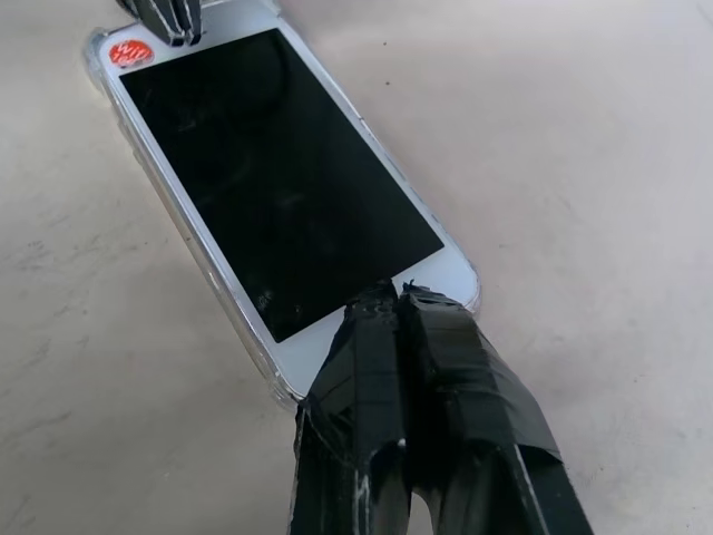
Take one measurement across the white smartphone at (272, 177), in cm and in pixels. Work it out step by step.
Physical span ≈ 5.6 cm
Endpoints: (180, 231), (365, 125)
Apparent span = √((365 - 180)² + (231 - 125)²) = 213 px
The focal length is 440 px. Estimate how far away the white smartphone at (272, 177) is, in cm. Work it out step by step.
Distance from the camera = focal length · physical span / apparent span = 440 · 5.6 / 213 = 11.6 cm
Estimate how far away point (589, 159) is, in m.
0.131
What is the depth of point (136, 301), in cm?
9.7
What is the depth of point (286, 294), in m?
0.098
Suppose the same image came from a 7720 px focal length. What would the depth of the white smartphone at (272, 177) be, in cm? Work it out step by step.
Distance from the camera = focal length · physical span / apparent span = 7720 · 5.6 / 213 = 203.0 cm
